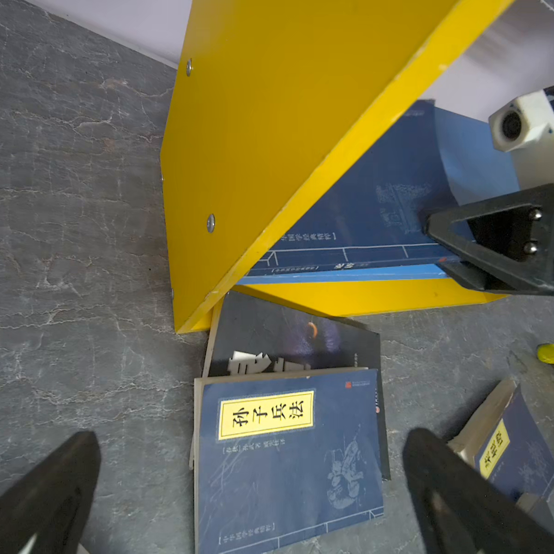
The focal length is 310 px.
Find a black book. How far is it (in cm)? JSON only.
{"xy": [266, 337], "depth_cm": 31.1}
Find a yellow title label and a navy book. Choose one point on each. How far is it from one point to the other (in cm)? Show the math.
Yellow title label: pixel (281, 412), depth: about 27.9 cm
Navy book: pixel (287, 474), depth: about 27.5 cm
Gap in the image plane: about 5.0 cm
Depth gap = 27.9 - 27.5 = 0.4 cm
Distance = sqrt(gap in the image plane^2 + depth gap^2) = sqrt(5.0^2 + 0.4^2) = 5.0 cm
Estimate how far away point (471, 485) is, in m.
0.070
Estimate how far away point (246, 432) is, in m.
0.264
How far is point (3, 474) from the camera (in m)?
0.222
